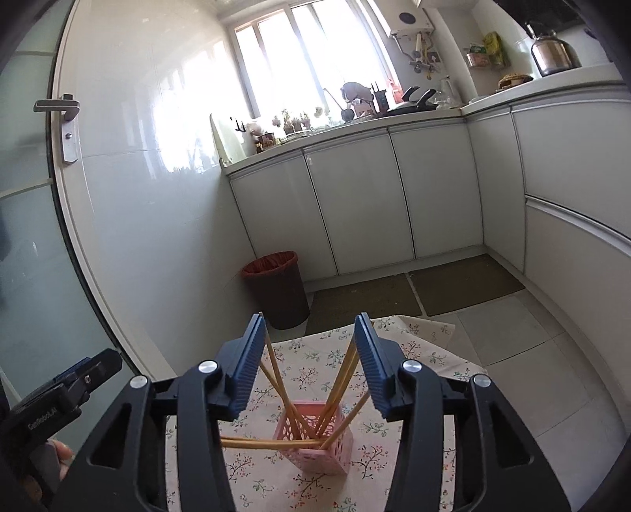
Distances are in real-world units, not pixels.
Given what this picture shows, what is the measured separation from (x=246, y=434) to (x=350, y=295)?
908 mm

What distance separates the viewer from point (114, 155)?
0.47m

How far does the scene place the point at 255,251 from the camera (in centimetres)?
125.5

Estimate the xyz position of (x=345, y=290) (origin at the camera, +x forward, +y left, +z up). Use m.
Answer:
(1.231, -0.175, -0.155)

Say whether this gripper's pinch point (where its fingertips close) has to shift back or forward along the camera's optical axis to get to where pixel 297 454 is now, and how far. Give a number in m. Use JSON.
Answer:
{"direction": "forward", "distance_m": 0.082}

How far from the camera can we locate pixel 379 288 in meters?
1.16

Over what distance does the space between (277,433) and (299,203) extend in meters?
1.00

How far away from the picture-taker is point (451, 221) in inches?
40.58

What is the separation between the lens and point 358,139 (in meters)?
0.96

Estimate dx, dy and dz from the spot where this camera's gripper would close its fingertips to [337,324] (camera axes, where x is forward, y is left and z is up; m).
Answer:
(0.871, -0.109, -0.233)

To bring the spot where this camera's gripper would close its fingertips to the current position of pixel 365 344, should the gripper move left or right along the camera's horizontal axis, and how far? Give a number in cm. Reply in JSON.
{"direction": "right", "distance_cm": 2.1}

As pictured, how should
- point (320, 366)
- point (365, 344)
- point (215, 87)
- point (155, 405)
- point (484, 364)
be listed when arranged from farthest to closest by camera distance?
point (215, 87) → point (484, 364) → point (320, 366) → point (365, 344) → point (155, 405)

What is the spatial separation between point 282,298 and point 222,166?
0.70m

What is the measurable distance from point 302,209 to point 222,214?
1.218 ft

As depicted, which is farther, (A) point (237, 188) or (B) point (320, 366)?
(A) point (237, 188)

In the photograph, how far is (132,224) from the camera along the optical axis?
0.54 metres

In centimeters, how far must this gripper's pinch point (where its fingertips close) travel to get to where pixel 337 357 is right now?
36.3

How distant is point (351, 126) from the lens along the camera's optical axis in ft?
3.08

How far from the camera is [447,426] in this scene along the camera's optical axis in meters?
0.24

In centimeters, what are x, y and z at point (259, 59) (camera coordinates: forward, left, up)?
(138.3, 40.7, 157.6)

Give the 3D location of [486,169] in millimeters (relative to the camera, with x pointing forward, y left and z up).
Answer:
(808, -771, 398)

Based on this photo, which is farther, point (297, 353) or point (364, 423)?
point (297, 353)

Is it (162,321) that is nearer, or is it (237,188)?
(162,321)

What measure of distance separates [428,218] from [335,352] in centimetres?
86.0

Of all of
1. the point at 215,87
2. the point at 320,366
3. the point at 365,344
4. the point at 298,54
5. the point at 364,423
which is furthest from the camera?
the point at 298,54

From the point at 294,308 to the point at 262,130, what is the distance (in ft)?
4.05

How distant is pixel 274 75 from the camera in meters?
1.43
